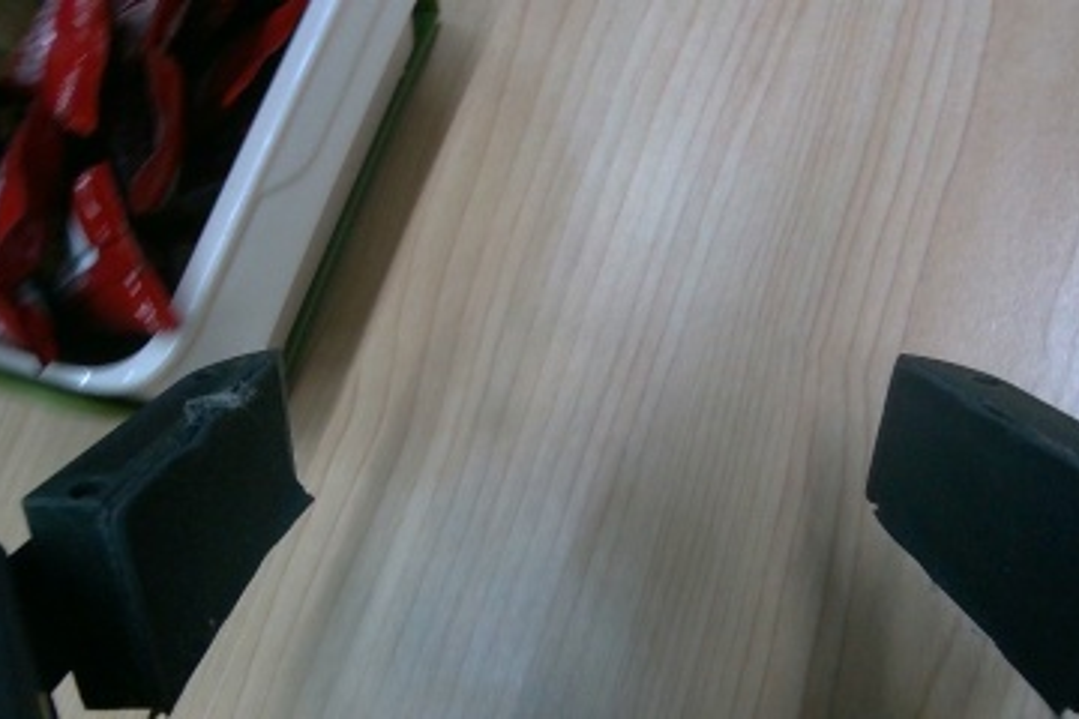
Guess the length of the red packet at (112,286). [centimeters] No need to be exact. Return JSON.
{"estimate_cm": 3}
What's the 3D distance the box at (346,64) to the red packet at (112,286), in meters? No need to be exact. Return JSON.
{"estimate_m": 0.07}
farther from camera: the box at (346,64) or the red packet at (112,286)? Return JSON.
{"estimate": "box"}
